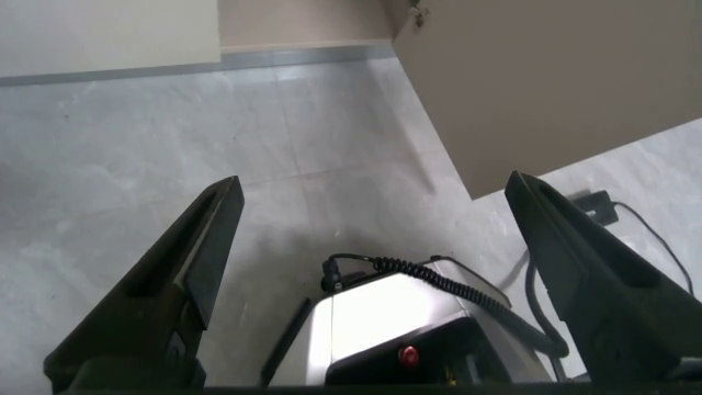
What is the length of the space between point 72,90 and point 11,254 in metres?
0.305

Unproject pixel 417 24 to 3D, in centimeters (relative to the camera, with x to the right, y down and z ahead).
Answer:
(13.1, -34.3, 68.8)

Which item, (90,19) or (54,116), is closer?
(90,19)

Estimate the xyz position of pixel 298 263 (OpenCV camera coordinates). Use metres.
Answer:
(-0.103, 0.125, 0.724)

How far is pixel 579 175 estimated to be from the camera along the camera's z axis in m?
1.000

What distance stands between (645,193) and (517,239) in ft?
1.709

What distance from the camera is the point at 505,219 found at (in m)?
0.901

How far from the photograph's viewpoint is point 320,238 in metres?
0.748

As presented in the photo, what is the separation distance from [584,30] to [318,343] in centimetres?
53.2

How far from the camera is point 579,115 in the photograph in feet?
1.618

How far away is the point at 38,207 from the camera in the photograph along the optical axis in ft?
1.987

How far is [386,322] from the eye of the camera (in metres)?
0.511

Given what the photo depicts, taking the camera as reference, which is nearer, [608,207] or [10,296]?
[10,296]

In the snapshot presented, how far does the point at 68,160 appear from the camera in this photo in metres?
0.633

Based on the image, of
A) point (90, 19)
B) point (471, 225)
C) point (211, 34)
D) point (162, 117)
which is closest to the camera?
point (90, 19)

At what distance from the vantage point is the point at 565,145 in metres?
0.527

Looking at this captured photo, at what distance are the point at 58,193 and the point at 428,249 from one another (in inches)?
28.70

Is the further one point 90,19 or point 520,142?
point 520,142

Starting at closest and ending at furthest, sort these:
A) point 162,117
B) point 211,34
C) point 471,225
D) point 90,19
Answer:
1. point 90,19
2. point 211,34
3. point 162,117
4. point 471,225

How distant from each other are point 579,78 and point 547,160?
132 mm

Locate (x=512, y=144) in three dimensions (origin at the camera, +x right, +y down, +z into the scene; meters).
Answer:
(0.278, -0.098, 0.606)

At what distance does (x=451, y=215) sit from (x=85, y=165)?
76.1 cm

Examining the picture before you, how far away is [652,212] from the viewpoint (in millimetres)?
1069
